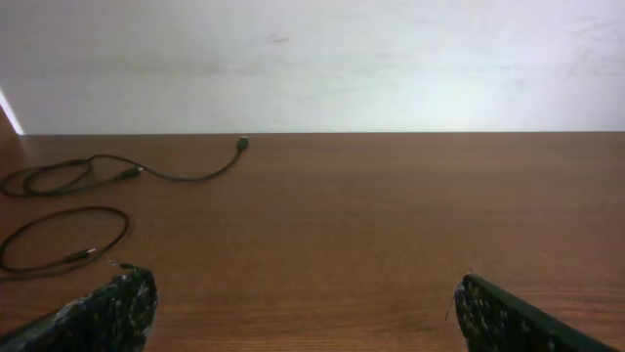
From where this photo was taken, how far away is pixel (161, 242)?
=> Depth: 35.7 centimetres.
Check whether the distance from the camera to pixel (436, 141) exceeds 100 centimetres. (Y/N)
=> N
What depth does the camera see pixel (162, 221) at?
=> About 39.0 centimetres.
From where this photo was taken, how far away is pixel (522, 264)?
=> Roughly 33.1 centimetres.
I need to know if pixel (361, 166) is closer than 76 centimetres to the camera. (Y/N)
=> Y
